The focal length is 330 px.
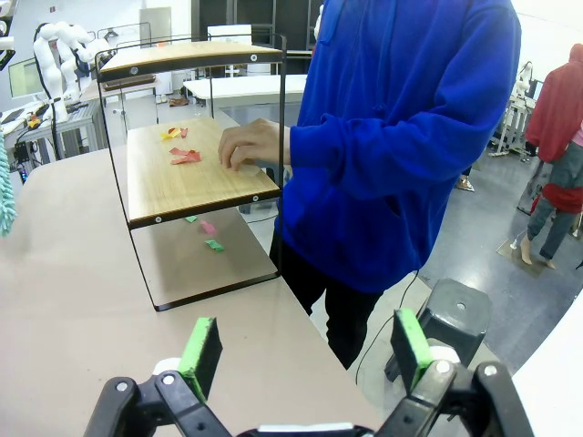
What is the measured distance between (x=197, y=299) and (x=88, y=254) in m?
0.267

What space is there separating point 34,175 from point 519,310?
7.676 ft

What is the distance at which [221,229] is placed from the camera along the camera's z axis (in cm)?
63.3

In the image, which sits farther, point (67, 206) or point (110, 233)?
point (67, 206)

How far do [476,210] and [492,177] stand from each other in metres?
0.947

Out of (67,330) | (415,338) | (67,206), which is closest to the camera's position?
(415,338)

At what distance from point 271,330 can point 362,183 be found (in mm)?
238

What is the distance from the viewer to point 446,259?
6.186ft

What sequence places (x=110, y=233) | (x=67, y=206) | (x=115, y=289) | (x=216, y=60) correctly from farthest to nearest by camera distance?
(x=67, y=206)
(x=110, y=233)
(x=115, y=289)
(x=216, y=60)

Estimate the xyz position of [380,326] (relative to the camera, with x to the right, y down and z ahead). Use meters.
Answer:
(0.419, 0.473, 1.474)

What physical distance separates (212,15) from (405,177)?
274.69 inches

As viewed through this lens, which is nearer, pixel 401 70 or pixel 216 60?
pixel 216 60

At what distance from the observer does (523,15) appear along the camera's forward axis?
10.703 ft

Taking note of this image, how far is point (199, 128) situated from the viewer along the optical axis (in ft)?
2.134

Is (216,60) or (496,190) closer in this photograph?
(216,60)

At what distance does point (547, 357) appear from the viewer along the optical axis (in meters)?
0.380

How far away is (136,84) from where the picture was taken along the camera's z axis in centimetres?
195.4

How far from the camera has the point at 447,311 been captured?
1.051m

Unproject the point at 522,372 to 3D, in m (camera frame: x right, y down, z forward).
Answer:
(0.341, 0.216, 0.365)

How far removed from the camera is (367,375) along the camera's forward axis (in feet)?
4.137

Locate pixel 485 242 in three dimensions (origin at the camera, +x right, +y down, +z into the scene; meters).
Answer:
(1.374, 0.111, 2.045)

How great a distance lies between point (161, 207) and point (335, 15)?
42.3 cm

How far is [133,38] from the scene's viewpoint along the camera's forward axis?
4.527 metres
